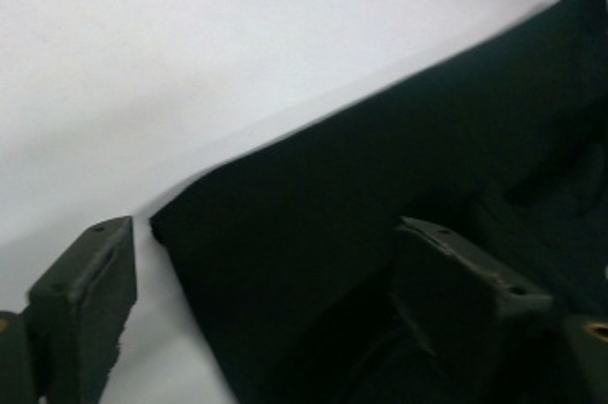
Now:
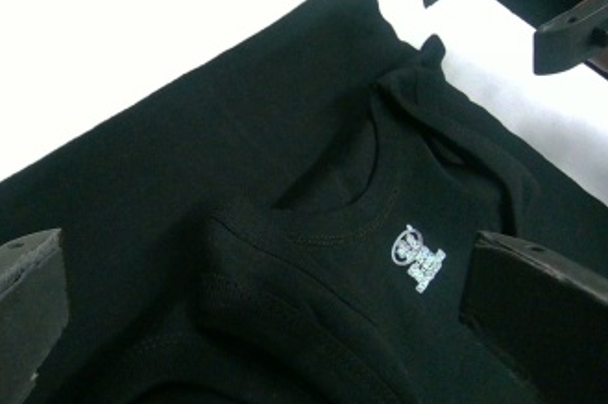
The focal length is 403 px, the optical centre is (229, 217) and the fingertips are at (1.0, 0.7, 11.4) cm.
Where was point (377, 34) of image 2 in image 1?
[598, 59]
